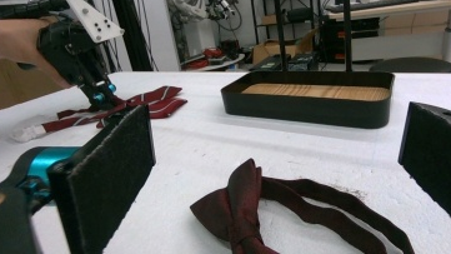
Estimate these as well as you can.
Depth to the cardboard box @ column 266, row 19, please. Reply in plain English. In this image, the depth of the cardboard box @ column 266, row 19 is roughly 321.4 cm.
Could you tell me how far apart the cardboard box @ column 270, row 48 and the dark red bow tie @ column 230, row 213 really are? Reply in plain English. Between the cardboard box @ column 270, row 48 and the dark red bow tie @ column 230, row 213, the distance is 268.8 cm.
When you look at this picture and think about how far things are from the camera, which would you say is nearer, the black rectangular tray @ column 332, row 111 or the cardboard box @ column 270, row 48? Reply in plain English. Weighing the black rectangular tray @ column 332, row 111 against the cardboard box @ column 270, row 48 for camera distance, the nearer is the black rectangular tray.
